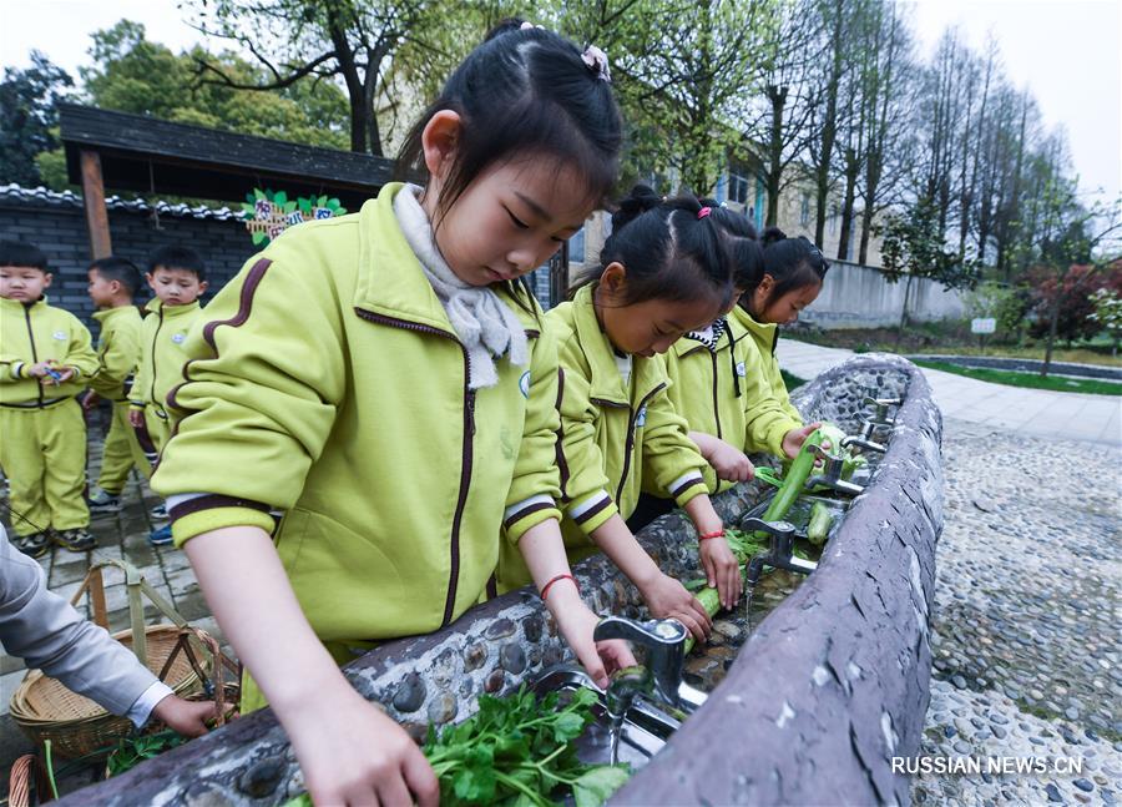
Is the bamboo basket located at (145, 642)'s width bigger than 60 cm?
No
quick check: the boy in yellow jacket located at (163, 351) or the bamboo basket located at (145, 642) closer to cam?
The bamboo basket
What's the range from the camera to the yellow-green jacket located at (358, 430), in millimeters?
744 mm
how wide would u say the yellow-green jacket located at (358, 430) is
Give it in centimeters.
42.2 cm
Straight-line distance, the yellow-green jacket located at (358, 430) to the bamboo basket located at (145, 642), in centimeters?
94.5 cm
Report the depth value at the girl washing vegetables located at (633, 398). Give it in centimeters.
127.8 cm
